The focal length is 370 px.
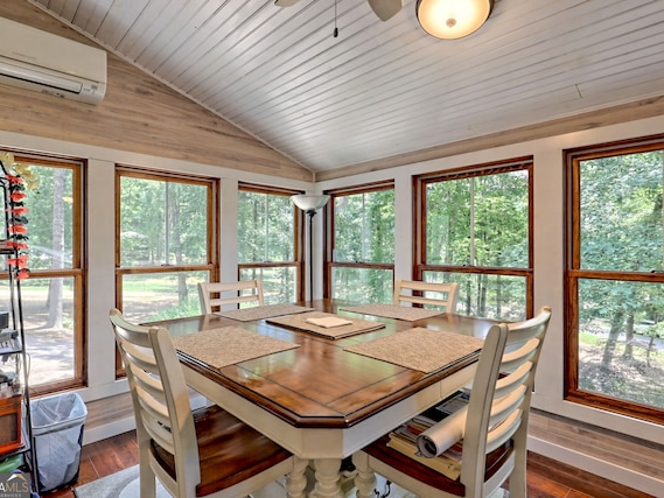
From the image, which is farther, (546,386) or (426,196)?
(426,196)

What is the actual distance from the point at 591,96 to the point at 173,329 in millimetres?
2546

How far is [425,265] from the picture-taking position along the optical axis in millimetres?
3075

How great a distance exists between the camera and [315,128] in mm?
3048

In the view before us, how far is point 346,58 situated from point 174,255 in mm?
1966

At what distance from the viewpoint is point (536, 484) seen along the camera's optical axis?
2031 millimetres

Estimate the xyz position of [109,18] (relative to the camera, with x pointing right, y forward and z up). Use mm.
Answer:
(-1382, 2280, 1433)

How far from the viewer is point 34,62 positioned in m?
2.10

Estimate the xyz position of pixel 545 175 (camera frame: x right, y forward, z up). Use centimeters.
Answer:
(133, 232, 46)

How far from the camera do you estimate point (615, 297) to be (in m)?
2.17

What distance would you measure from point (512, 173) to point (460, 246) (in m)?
0.64

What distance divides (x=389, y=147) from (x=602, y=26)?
1.62m

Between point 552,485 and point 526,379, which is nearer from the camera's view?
point 526,379

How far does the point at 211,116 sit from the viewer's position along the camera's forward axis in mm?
3088

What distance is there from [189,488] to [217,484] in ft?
0.28

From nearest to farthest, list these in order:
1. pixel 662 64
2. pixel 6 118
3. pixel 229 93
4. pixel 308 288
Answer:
pixel 662 64, pixel 6 118, pixel 229 93, pixel 308 288

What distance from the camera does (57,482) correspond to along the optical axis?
1.96 m

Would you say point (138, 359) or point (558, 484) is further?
point (558, 484)

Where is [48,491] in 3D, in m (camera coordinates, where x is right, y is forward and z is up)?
(-1.49, 1.93, -1.27)

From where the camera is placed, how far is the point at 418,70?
218 centimetres

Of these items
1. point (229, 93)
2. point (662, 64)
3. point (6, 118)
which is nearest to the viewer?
point (662, 64)

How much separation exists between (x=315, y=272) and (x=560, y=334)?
7.43 ft

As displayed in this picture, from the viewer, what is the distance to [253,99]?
2.82 metres
